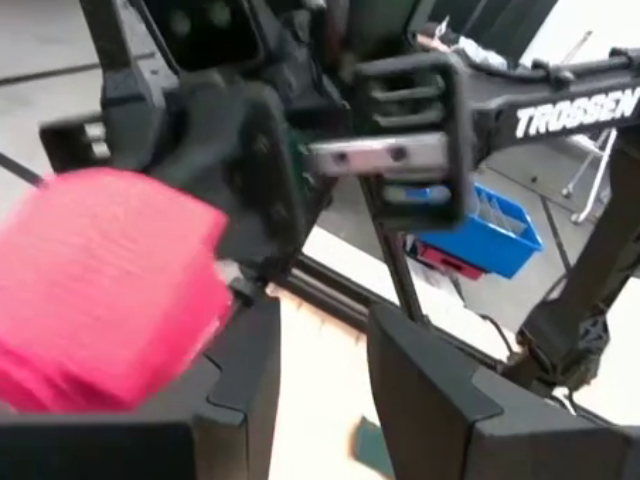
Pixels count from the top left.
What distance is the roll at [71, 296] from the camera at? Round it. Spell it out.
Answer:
Eight centimetres
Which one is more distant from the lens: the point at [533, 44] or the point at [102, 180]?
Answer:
The point at [533, 44]
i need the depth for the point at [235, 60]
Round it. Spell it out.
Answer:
Eighteen centimetres
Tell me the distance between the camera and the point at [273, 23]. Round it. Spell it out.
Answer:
Seventeen centimetres
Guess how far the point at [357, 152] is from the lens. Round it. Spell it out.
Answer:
Fifteen centimetres
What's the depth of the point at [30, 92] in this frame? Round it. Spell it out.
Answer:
Two hundred twenty-eight centimetres
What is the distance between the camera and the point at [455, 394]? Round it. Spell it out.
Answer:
Seven centimetres
